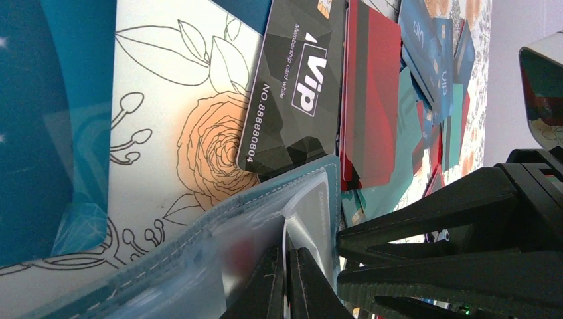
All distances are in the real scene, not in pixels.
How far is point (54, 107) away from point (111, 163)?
1.6 centimetres

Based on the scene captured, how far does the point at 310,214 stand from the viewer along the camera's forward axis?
0.359 ft

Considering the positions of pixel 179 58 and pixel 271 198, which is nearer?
pixel 179 58

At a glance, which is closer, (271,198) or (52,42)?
(52,42)

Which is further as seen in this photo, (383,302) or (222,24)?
(383,302)

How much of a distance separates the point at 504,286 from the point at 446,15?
24.2cm

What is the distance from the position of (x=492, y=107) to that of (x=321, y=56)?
0.538 metres

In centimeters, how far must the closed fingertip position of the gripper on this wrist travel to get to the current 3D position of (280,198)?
2.1

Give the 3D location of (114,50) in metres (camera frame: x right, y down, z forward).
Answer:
(-0.038, -0.024, 0.065)

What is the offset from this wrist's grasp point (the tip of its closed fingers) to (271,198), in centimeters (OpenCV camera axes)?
(-0.6, -2.1, 0.1)

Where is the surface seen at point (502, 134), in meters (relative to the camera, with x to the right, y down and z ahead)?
(0.405, -0.044, 0.523)

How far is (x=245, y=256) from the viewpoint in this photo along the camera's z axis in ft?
0.283

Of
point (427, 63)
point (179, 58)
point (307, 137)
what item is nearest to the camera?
point (179, 58)

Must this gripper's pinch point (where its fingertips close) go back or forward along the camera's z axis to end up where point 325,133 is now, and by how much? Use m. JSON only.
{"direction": "forward", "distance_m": 0.031}

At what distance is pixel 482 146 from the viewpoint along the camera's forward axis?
1.550ft

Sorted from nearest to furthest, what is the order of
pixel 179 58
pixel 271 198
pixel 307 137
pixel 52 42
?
pixel 52 42
pixel 179 58
pixel 271 198
pixel 307 137

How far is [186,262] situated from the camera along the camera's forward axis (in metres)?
0.079

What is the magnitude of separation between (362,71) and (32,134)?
5.07 inches

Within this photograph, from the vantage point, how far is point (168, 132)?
0.076m

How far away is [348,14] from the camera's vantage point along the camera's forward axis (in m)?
0.131

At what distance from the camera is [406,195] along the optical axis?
8.59 inches

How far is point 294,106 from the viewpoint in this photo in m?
0.109

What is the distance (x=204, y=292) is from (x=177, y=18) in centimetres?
7.4

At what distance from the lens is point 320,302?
0.191 feet

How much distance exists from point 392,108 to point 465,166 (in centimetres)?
28.0

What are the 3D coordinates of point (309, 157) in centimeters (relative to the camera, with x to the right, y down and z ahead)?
(1.1, 0.0, 11.9)

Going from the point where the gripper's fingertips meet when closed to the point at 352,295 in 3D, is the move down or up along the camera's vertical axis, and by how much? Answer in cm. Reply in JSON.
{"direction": "down", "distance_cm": 2.4}
